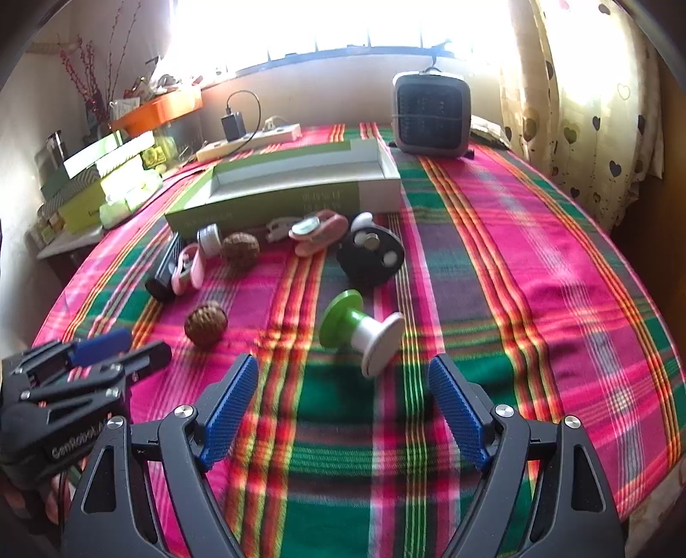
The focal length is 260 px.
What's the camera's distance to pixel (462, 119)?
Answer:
0.28 m
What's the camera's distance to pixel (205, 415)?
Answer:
0.07 m
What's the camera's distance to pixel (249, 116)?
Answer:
0.61 m
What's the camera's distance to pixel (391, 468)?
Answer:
0.09 m
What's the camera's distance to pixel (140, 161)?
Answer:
0.45 m
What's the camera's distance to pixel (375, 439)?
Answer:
0.11 m
